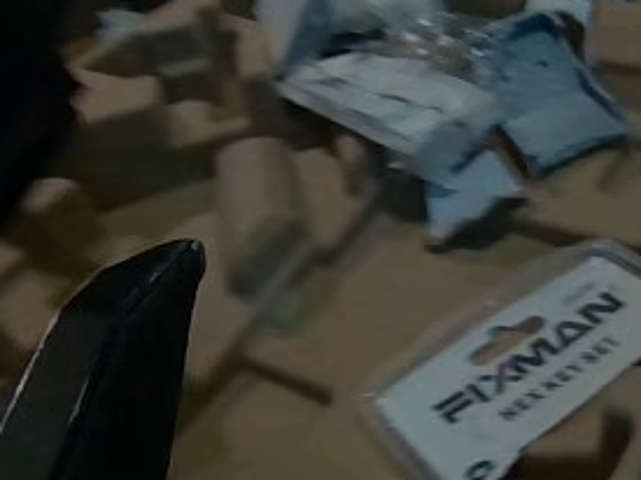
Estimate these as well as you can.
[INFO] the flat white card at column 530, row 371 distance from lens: 11.9 inches
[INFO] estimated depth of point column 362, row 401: 12.3 inches
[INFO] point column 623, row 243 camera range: 13.4 inches
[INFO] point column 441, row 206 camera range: 14.7 inches
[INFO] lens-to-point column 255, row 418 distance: 12.8 inches
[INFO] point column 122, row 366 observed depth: 3.5 inches
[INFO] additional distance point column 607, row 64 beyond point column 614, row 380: 4.3 inches
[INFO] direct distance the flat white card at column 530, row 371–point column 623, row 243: 2.8 inches
